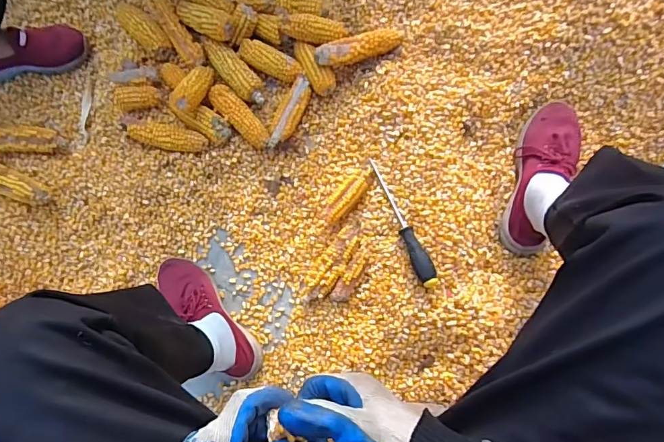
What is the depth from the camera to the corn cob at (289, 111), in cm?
82.9
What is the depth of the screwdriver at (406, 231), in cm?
75.6
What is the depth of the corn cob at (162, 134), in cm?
82.5
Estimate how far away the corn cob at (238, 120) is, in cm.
83.3
